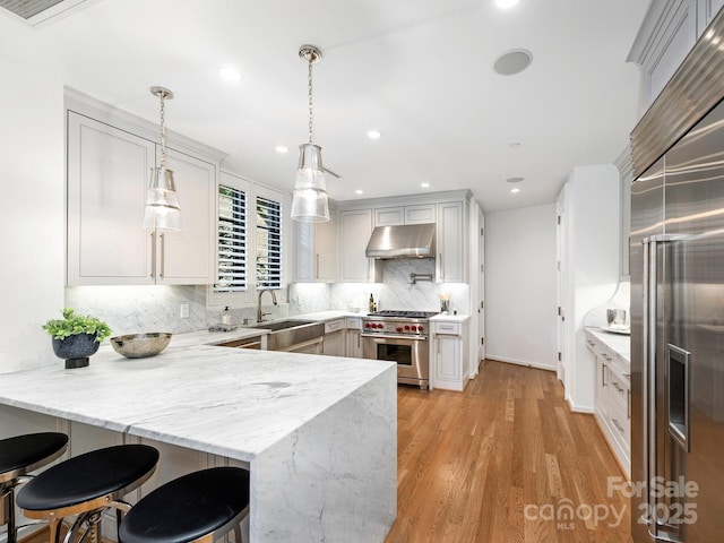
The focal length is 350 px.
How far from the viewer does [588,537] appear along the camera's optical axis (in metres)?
1.93

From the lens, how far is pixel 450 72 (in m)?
2.00

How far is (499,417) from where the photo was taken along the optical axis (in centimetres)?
362

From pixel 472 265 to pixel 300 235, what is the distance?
252 centimetres

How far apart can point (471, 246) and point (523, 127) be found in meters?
2.51

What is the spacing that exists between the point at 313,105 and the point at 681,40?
6.21ft

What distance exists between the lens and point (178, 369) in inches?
71.7

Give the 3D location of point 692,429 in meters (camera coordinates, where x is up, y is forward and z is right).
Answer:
(-0.49, 1.08, 1.02)

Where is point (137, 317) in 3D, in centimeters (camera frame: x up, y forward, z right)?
(-37, 284, -182)

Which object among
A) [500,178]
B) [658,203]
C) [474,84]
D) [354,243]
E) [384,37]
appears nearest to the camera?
[658,203]

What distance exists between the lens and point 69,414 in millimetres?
1235

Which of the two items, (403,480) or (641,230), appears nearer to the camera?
(641,230)

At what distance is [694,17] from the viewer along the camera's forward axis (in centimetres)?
123

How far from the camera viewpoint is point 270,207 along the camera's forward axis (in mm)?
4512

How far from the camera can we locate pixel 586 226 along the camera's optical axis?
11.9 ft

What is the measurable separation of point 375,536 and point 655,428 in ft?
4.45

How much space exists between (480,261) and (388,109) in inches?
156

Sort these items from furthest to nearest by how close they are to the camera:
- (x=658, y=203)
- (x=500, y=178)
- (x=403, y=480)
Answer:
(x=500, y=178)
(x=403, y=480)
(x=658, y=203)

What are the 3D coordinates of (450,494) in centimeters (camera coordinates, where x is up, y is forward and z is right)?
(-149, 233, 59)

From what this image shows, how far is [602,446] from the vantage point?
2963 mm

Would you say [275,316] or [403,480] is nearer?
[403,480]

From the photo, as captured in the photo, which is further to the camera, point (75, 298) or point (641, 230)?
point (75, 298)

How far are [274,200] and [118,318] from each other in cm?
237
